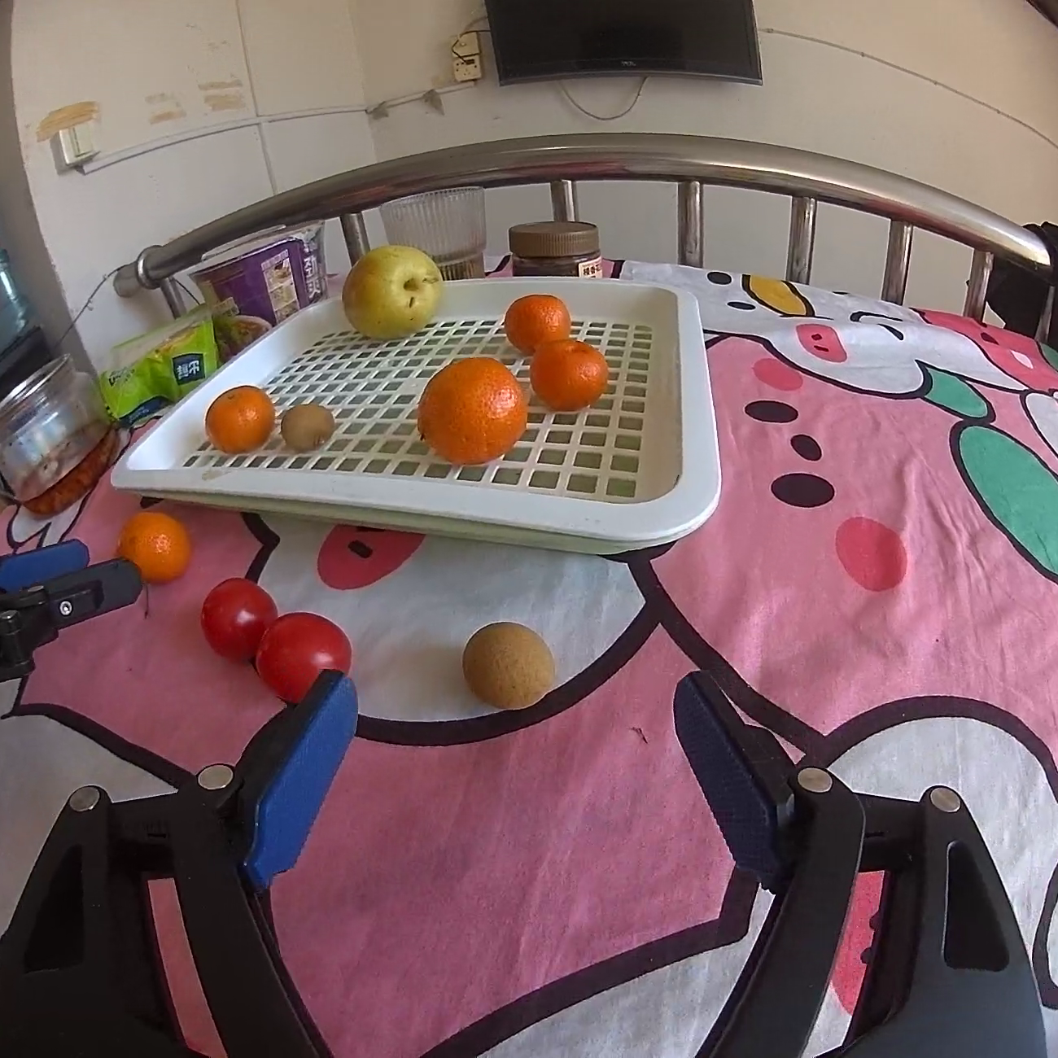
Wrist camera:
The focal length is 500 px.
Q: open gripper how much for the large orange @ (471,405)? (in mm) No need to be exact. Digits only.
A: 43
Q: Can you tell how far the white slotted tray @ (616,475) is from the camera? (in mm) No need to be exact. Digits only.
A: 198
